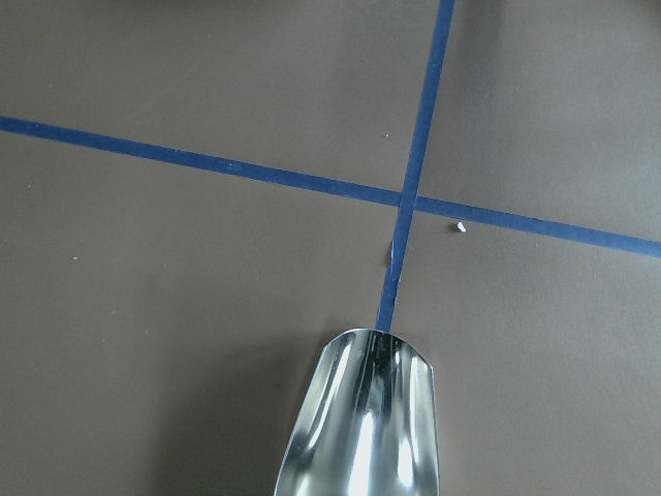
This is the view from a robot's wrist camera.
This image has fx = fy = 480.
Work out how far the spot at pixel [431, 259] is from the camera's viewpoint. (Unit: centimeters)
32.1 cm
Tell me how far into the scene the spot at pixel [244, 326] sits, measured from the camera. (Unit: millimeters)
322 mm
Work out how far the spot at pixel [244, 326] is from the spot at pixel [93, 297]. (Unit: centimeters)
10.4 cm
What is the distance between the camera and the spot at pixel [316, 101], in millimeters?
326 mm
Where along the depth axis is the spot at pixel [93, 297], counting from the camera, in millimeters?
324 mm
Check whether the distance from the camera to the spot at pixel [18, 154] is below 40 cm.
yes
